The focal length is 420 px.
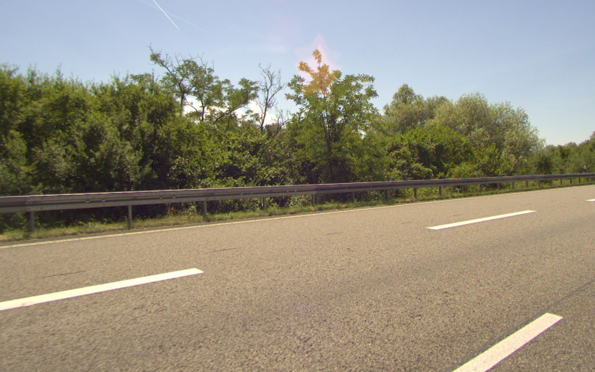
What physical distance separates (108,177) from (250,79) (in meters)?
14.7

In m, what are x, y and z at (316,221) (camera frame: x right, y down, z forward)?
(0.48, 0.85, 10.43)

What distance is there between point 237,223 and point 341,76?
38.1 feet

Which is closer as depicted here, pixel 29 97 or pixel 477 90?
pixel 29 97

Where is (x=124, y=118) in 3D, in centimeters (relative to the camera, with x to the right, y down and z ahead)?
(-528, -199, 1250)

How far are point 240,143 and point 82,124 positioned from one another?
678 centimetres

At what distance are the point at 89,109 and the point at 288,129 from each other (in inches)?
509

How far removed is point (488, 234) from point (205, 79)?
19923 mm

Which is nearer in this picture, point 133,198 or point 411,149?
point 133,198

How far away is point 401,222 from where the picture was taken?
10.3 m

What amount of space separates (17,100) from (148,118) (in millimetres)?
3542

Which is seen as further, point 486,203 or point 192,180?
point 486,203

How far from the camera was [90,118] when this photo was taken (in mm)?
11389

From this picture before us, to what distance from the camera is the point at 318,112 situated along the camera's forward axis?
60.4 ft

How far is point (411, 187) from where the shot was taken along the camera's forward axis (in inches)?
782

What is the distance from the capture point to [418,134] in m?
25.4

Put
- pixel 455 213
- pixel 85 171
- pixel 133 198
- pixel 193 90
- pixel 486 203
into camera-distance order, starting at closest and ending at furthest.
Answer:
pixel 133 198 → pixel 85 171 → pixel 455 213 → pixel 486 203 → pixel 193 90

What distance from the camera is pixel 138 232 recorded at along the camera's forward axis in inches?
346

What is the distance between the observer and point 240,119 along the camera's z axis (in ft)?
91.9

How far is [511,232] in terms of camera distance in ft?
29.3

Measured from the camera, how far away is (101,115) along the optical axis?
12150mm

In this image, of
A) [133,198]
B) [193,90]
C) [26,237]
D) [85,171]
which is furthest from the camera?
[193,90]

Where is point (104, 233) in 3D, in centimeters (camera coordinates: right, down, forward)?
(-398, 94, 859)
